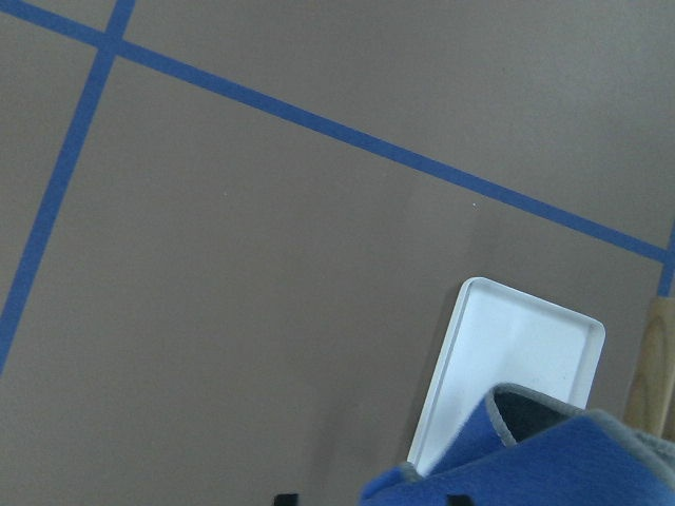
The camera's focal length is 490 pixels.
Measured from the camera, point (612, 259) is 35 centimeters away.
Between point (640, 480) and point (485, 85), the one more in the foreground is point (640, 480).
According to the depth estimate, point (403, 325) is 32 centimeters from the camera.
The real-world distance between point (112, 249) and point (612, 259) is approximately 33 centimeters.
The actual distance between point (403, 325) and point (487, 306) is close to 6 centimeters.
